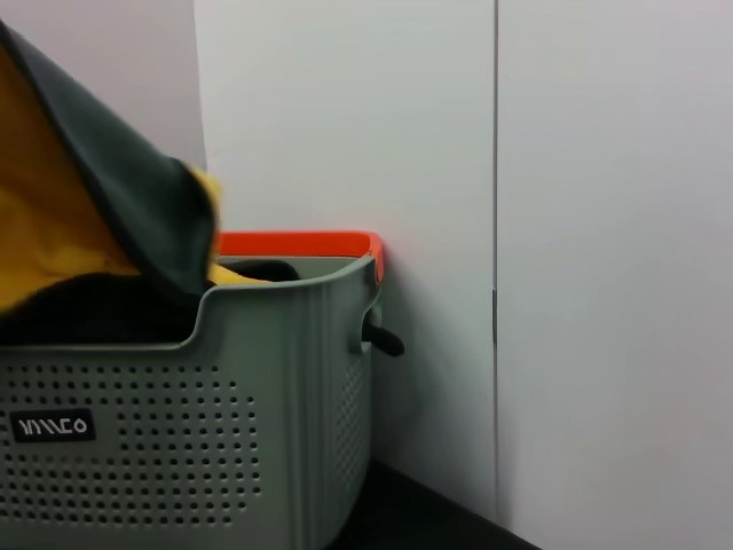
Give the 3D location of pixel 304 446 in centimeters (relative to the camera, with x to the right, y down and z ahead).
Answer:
(-4.5, 10.8, 44.3)

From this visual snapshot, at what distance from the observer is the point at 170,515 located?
0.455m

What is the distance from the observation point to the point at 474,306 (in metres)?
0.558

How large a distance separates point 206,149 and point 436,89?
0.336 meters

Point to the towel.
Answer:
[58, 230]

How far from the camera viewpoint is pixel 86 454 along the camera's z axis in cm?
44.9

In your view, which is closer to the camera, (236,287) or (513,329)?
(236,287)

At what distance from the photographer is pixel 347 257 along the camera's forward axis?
633 mm

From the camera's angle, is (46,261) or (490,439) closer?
(46,261)

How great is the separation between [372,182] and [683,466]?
0.332 m

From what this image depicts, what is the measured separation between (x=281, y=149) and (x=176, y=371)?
1.082 ft

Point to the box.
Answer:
[288,391]

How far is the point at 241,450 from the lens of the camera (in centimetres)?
43.9

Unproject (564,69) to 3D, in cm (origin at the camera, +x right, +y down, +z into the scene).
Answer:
(12.7, -13.9, 46.7)

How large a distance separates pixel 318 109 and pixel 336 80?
1.35 inches

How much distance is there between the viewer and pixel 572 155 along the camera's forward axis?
472 millimetres

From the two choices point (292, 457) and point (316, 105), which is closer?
point (292, 457)

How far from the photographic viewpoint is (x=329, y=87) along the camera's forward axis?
63.4 centimetres

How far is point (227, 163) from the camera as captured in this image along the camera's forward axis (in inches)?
30.12
